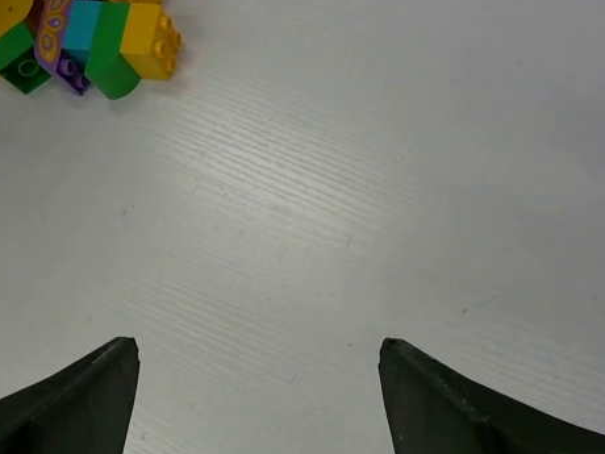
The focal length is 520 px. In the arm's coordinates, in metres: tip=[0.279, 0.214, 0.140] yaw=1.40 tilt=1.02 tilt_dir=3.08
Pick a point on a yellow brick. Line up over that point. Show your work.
Yellow brick: pixel (150, 42)
Spot straight below the gripper: (306, 353)
Gap right in the picture: about -0.083 m
Gap up in the picture: about 0.175 m
Picture right, in the arm's axes = (cos(yaw), sin(yaw)) = (cos(1.40), sin(1.40)) = (0.170, 0.985)
Picture up, in the arm's axes = (-sin(yaw), cos(yaw)) = (-0.985, 0.170)
Move = gap right * picture right + gap up * picture up = -0.083 * (0.170, 0.985) + 0.175 * (-0.985, 0.170) = (-0.186, -0.052) m
New position = tip + move = (0.279, 0.214) + (-0.186, -0.052) = (0.093, 0.162) m
Length of the move = sqrt((-0.186)^2 + (-0.052)^2) = 0.193 m
Lined up already (within 0.02 m)? 0.193 >= 0.02, so no
